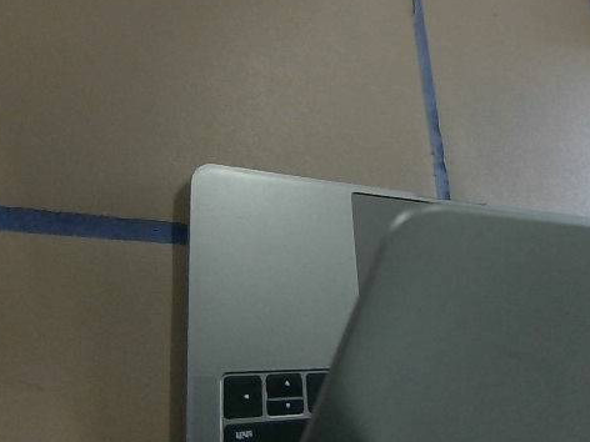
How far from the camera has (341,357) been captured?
0.139m

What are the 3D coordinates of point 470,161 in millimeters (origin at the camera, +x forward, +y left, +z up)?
(359, -110, 37)

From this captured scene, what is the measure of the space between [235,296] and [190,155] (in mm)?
71

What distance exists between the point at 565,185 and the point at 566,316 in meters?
0.272

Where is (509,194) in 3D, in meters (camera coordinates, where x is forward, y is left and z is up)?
(0.366, -0.137, 0.017)

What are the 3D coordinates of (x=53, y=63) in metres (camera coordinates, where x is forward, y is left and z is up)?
(0.260, 0.107, 0.070)

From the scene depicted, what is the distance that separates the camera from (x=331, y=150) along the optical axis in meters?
0.314

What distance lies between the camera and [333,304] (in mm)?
277

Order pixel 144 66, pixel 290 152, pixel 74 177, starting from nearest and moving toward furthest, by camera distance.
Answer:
pixel 74 177
pixel 144 66
pixel 290 152

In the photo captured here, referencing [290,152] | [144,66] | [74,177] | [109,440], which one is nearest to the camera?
[109,440]

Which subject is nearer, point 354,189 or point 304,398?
point 304,398

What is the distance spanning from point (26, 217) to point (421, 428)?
173mm

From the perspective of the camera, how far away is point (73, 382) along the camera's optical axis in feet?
0.747

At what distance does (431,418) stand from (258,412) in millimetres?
110

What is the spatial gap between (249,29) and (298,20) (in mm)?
33

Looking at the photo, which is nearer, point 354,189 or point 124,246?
point 124,246

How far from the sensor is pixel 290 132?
0.305 meters

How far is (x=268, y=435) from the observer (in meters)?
0.245

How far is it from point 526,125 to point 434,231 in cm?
30.5

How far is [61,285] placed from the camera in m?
0.236

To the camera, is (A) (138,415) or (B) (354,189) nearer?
(A) (138,415)

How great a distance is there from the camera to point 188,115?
282mm

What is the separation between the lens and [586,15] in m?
0.472
